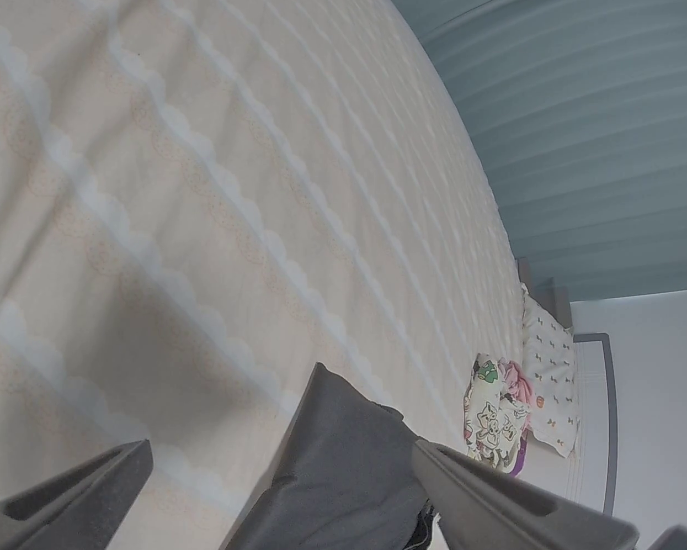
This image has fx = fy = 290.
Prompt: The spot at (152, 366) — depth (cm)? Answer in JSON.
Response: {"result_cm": 12.2}

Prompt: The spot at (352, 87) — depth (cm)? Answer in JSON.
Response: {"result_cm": 36.4}

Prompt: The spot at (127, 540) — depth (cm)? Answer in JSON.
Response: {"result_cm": 8.2}

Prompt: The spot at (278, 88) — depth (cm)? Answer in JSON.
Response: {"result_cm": 24.5}

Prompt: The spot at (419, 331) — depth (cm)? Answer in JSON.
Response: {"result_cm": 36.7}

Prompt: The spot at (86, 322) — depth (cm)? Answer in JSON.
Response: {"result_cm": 10.1}

